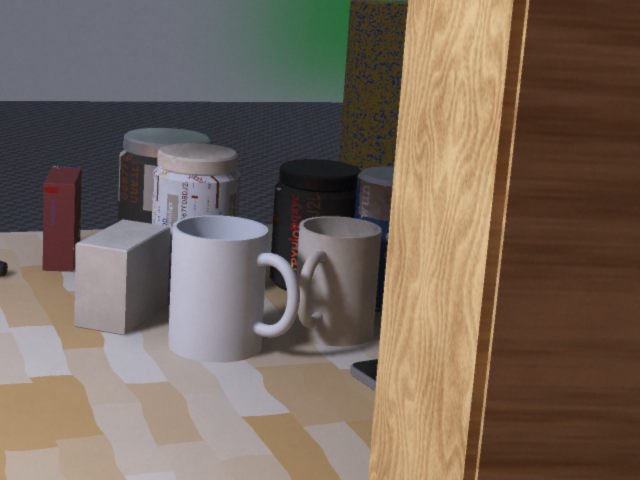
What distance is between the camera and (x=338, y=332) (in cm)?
109.1

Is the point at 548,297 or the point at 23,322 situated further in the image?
the point at 23,322

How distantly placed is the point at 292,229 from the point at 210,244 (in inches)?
7.84

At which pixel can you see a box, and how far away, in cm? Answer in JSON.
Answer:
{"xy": [61, 218], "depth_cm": 122.6}

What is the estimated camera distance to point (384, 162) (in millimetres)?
3841

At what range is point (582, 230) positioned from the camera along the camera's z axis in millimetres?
496

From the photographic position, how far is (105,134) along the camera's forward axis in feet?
16.185

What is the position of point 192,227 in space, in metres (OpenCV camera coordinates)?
(-0.104, -0.010, 1.075)

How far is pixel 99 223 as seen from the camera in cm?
372.3

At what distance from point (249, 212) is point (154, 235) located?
111.89 inches

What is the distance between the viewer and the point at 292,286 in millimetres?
1024

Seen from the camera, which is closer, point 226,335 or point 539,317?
point 539,317

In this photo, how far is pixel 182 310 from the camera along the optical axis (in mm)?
1038

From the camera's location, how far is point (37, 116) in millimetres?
5183

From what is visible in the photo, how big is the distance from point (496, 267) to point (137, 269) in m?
0.629

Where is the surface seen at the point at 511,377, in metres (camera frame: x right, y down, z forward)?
(0.074, 0.053, 0.510)

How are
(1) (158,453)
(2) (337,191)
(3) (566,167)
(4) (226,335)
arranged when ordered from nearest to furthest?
(3) (566,167) → (1) (158,453) → (4) (226,335) → (2) (337,191)

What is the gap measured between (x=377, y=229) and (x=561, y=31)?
2.089 ft
